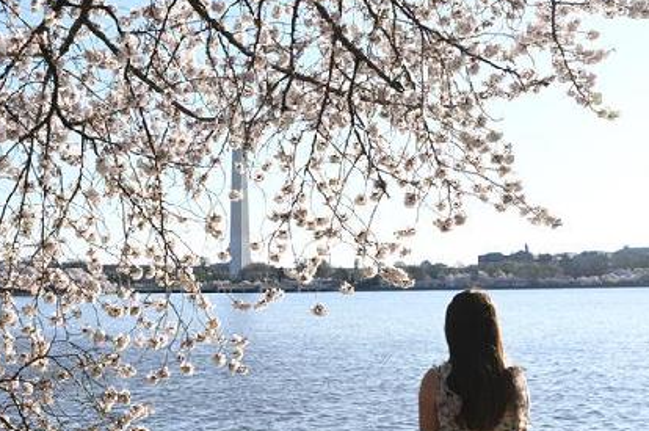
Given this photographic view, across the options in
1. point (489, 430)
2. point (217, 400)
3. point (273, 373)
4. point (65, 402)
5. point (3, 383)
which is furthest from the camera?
point (273, 373)

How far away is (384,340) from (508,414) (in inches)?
1308

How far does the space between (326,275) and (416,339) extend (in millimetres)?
33073

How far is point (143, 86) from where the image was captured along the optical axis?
18.8 ft

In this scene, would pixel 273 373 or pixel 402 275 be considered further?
pixel 273 373

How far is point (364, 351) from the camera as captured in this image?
31357 millimetres

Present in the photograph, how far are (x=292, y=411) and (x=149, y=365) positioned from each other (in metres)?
9.48

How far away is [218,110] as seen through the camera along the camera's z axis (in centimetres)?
537

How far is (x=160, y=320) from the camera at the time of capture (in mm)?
5540

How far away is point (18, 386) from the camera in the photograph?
587 centimetres

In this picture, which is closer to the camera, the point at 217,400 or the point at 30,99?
the point at 30,99

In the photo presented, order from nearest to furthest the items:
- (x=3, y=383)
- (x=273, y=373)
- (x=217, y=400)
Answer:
(x=3, y=383), (x=217, y=400), (x=273, y=373)

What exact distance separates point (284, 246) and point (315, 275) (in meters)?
0.47

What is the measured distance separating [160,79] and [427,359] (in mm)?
24227

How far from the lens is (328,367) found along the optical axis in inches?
995

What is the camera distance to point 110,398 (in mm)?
5826

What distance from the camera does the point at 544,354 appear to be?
30619 mm

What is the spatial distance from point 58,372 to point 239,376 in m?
16.0

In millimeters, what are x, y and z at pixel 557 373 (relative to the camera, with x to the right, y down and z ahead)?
(6125, 4197, 24314)

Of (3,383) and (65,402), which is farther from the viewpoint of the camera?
(65,402)

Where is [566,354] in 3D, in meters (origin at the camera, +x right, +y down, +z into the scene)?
(8.03, 4.66, 30.67)

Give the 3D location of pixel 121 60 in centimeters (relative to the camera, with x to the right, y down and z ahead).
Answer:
(-122, -93, 516)

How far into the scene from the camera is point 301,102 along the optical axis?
5320 millimetres
